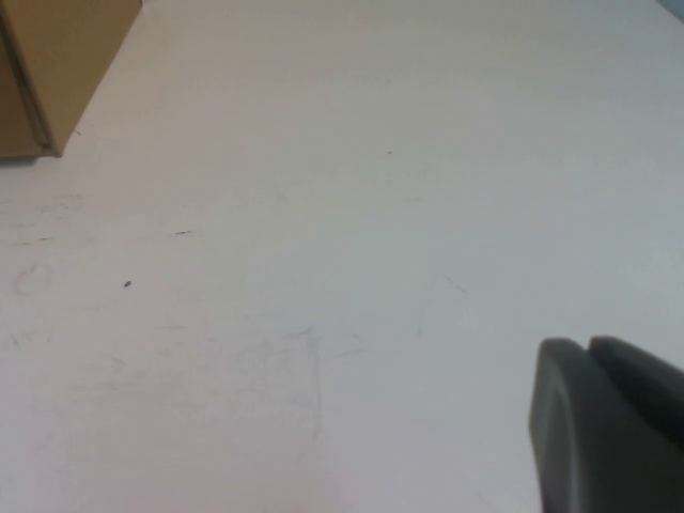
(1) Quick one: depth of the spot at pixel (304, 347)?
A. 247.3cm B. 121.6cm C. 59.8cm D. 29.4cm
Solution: D
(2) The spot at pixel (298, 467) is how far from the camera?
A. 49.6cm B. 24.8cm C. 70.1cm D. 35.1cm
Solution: B
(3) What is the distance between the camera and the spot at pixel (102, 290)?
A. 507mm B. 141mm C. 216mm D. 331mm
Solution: D
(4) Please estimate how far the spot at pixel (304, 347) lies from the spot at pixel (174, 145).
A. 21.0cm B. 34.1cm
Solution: A
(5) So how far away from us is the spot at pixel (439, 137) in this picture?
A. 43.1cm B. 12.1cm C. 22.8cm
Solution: A
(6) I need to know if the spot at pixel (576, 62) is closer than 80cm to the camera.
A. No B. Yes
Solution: B
